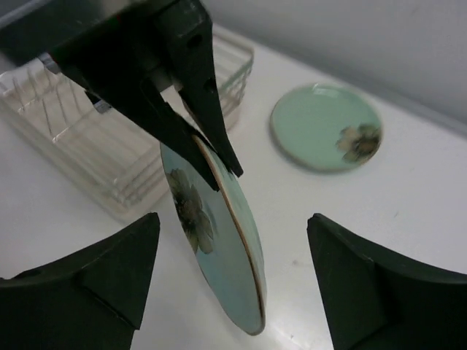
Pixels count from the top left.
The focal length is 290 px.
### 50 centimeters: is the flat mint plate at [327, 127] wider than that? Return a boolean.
false

